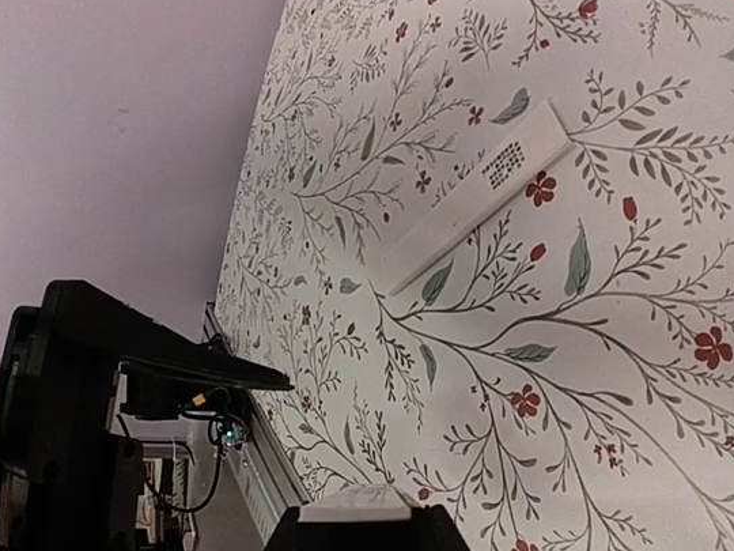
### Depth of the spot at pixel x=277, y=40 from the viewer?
24.6 in

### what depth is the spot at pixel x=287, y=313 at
17.4 in

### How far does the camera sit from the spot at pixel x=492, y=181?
8.6 in

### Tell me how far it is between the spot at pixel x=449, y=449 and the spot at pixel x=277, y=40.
24.3 in

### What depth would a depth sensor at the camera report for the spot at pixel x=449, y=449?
9.1 in

